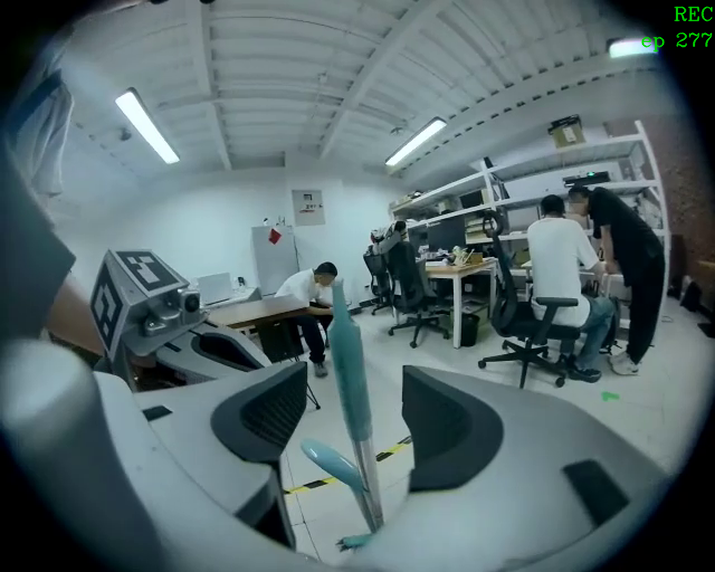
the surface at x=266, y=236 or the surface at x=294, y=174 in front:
The surface at x=266, y=236.
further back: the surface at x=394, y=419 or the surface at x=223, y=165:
The surface at x=223, y=165.
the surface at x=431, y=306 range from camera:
182 cm.
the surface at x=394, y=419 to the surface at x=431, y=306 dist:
130 cm.
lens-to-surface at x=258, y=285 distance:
195 cm.
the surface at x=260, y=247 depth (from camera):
189 cm.
